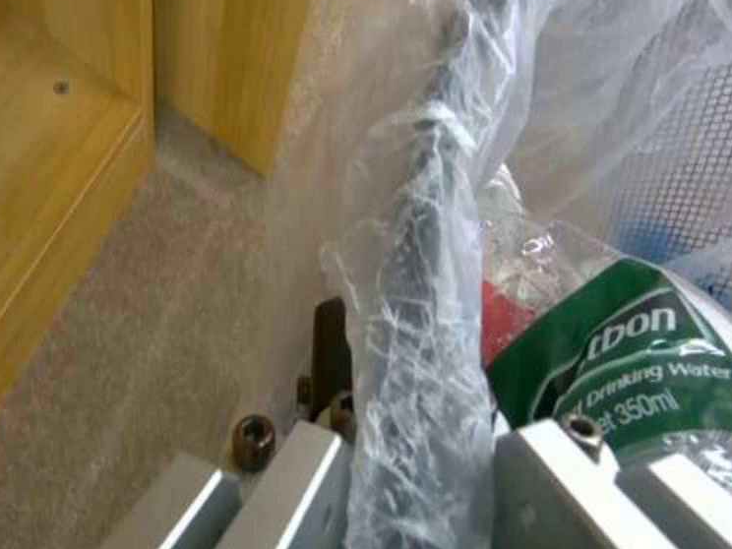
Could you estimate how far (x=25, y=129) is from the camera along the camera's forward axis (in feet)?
1.400

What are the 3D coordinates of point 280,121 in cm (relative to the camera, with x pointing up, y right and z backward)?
(12.9, -9.6, -53.8)

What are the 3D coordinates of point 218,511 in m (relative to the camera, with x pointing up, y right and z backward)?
(-0.031, -0.026, -0.082)

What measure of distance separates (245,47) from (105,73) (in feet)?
0.461

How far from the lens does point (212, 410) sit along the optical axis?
19.19 inches

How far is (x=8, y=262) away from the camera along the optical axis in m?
0.385

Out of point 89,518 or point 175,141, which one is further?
point 175,141

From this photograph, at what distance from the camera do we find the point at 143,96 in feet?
1.545

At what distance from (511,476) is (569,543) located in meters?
0.016

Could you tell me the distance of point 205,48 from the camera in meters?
0.502

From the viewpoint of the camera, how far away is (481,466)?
9.9 cm

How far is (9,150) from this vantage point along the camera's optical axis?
0.416 meters

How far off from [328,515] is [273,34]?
0.436m

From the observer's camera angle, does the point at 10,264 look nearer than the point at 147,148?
Yes

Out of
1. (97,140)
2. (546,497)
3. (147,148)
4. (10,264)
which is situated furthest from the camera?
(147,148)

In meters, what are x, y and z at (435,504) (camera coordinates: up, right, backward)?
(-0.035, 0.014, -0.096)

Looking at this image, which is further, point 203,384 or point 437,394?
point 203,384

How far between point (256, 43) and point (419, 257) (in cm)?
42.4

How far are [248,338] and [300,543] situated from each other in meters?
0.470

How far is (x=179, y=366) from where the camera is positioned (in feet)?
1.608

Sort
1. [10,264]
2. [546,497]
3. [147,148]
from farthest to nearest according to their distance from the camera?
[147,148], [10,264], [546,497]

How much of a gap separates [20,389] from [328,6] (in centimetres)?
58.0

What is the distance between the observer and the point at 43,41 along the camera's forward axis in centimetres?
46.2
